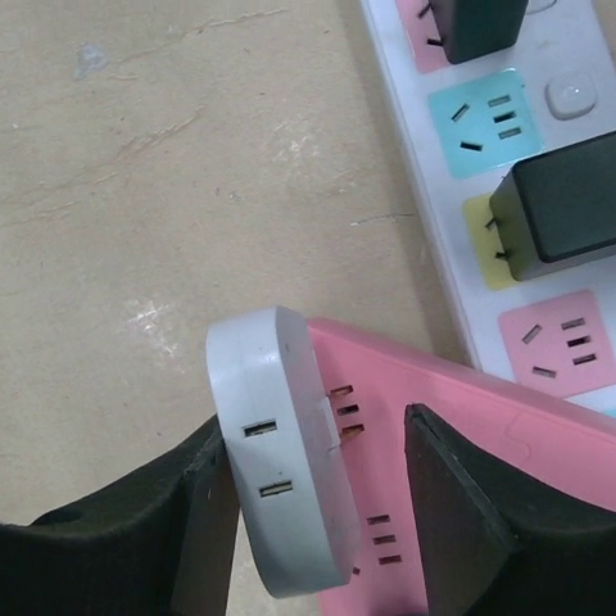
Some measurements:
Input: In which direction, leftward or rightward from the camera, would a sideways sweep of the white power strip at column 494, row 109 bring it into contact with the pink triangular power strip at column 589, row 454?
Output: Rightward.
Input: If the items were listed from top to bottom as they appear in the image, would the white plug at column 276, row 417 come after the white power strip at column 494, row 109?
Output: Yes.
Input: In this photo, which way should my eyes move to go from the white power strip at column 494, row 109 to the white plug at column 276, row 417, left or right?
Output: Left.
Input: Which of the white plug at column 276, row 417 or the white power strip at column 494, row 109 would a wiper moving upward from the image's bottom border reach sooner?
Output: The white plug.
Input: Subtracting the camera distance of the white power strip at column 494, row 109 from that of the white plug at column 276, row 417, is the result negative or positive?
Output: Negative.
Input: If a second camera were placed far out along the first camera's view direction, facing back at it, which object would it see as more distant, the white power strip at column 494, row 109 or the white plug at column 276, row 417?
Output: The white plug.
